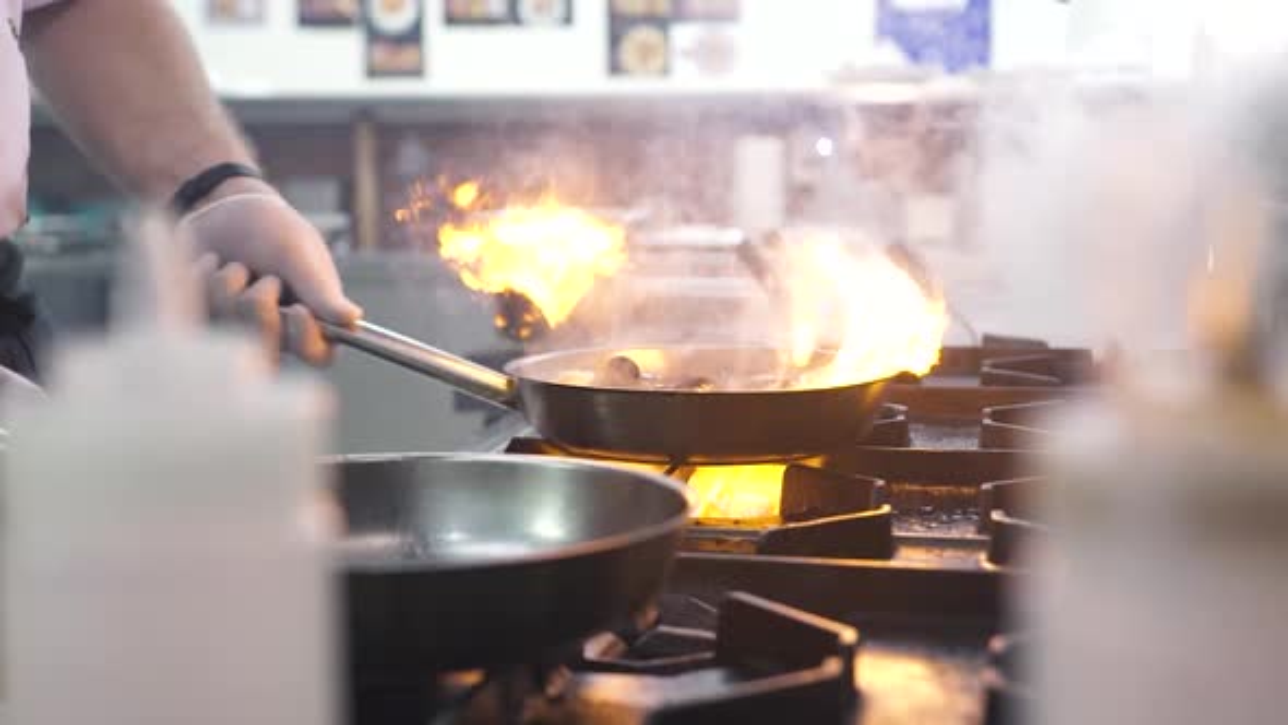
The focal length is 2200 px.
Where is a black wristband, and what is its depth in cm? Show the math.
Position in the image: (208, 184)
Endpoints: (171, 204), (252, 167)
Apparent size = √((252 − 171)² + (204 − 167)²) = 89 px
Actual size ≈ 7.0 cm
Depth = focal length × actual size ÷ apparent size = 2200 × 7.0 ÷ 89 = 173.0 cm
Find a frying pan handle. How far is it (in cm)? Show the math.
Position in the image: (426, 361)
Endpoints: (319, 322), (518, 396)
Apparent size = √((518 − 319)² + (396 − 322)²) = 212 px
Actual size ≈ 14.2 cm
Depth = focal length × actual size ÷ apparent size = 2200 × 14.2 ÷ 212 = 147.4 cm
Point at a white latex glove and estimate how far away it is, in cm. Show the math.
Position in the image: (269, 267)
Endpoints: (210, 201), (332, 352)
Apparent size = √((332 − 210)² + (352 − 201)²) = 194 px
Actual size ≈ 13.8 cm
Depth = focal length × actual size ÷ apparent size = 2200 × 13.8 ÷ 194 = 156.5 cm
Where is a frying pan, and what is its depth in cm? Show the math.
Position in the image: (647, 409)
Endpoints: (324, 330), (869, 426)
Apparent size = √((869 − 324)² + (426 − 330)²) = 553 px
Actual size ≈ 35.6 cm
Depth = focal length × actual size ÷ apparent size = 2200 × 35.6 ÷ 553 = 141.6 cm
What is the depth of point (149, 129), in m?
1.834
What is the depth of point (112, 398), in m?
0.812
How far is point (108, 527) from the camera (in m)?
0.811
